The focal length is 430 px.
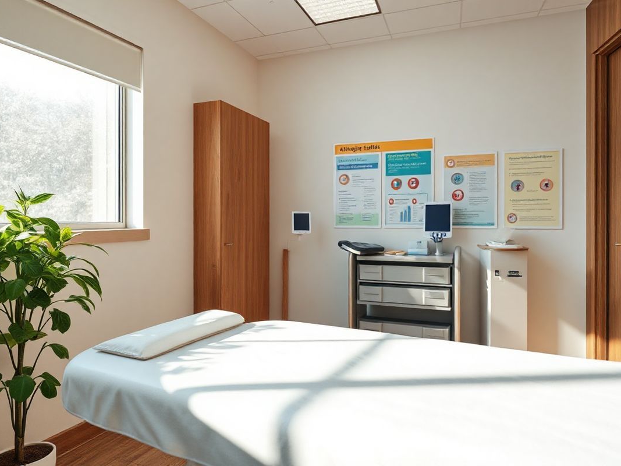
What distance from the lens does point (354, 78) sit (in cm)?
378

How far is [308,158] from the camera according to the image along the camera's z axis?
3927mm

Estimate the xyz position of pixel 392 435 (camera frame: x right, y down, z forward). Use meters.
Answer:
(0.20, 0.49, 1.07)

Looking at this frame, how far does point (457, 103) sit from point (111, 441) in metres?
3.32

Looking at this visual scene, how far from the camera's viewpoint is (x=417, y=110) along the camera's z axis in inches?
142

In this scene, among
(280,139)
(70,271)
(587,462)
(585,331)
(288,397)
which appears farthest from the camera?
(280,139)

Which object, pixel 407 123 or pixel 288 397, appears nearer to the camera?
pixel 288 397

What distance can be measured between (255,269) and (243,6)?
200 centimetres

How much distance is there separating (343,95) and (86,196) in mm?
2302

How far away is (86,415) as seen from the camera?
1.43 metres

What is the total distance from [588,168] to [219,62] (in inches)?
114

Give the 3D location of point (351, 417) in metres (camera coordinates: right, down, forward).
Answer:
(0.11, 0.48, 1.14)

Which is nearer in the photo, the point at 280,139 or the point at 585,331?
the point at 585,331

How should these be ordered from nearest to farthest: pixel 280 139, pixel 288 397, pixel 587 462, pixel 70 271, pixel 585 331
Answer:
pixel 587 462, pixel 288 397, pixel 70 271, pixel 585 331, pixel 280 139

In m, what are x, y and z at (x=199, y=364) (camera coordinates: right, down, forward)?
(-0.39, 0.46, 1.50)

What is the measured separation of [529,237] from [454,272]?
68 centimetres

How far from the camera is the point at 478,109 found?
346 cm

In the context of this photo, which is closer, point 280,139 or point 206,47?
point 206,47

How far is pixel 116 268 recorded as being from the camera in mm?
2490

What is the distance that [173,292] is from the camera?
117 inches

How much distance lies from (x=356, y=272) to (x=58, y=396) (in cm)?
214

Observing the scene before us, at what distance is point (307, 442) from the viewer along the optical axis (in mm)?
1083

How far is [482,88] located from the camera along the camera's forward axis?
3447 millimetres
